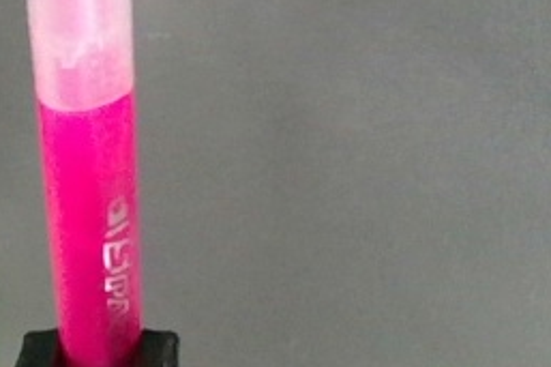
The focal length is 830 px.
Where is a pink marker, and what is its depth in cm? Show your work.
Location: (93, 202)
Edges: (43, 177), (137, 173)
Apparent size = sqrt((137 - 43)**2 + (177 - 173)**2) = 94 px
True size ~ 1.5 cm
Distance = focal length * true size / apparent size = 830 * 1.5 / 94 = 13.2 cm
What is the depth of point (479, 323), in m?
0.25
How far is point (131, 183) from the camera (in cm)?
13.3
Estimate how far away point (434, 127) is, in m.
0.21
